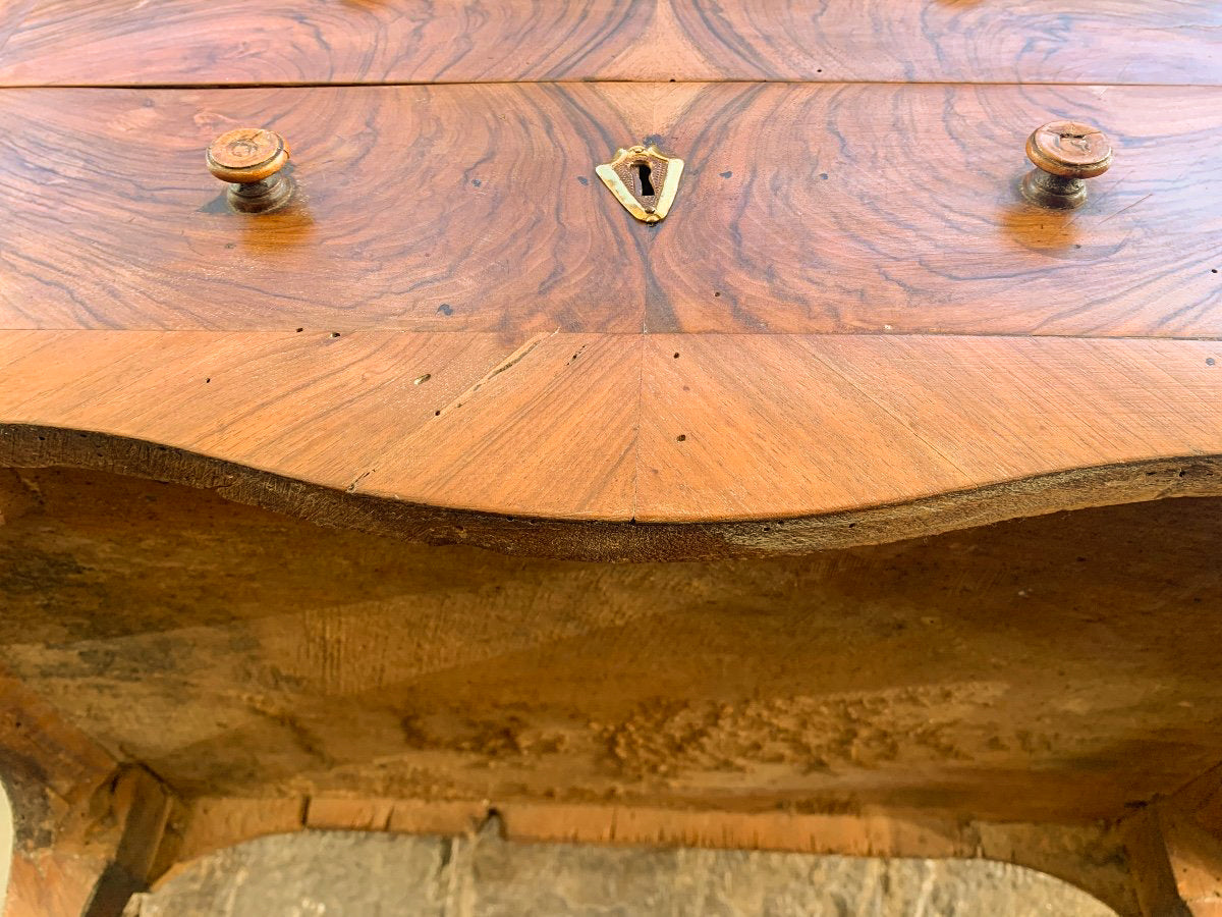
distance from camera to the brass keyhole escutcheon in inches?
18.1
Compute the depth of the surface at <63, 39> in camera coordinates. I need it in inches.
20.8
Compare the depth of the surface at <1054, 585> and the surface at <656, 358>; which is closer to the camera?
surface at <656, 358>
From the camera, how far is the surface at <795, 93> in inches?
19.3
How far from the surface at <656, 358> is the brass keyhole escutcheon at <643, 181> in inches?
3.4
